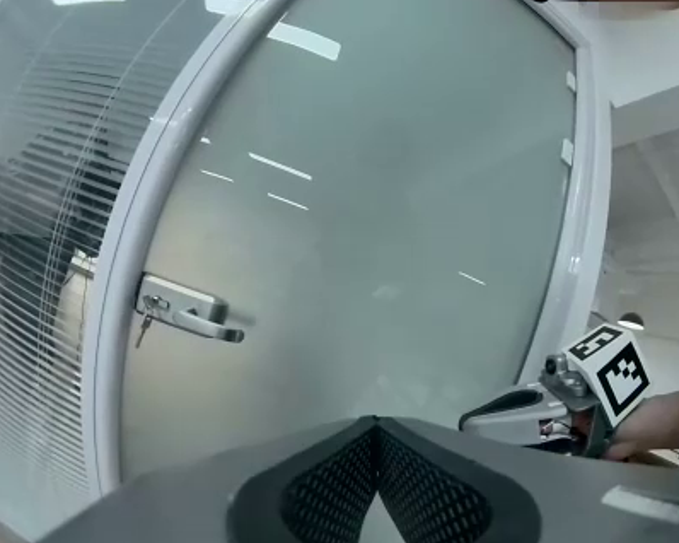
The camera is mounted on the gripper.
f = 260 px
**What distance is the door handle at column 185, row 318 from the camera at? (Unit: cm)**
39.6 centimeters

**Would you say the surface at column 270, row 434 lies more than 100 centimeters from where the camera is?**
nope

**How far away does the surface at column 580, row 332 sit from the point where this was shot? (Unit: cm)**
52.6 centimeters

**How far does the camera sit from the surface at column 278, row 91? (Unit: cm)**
47.0 centimeters

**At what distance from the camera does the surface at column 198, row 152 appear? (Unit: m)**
0.451 meters

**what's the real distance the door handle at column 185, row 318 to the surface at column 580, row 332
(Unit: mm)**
941 millimeters

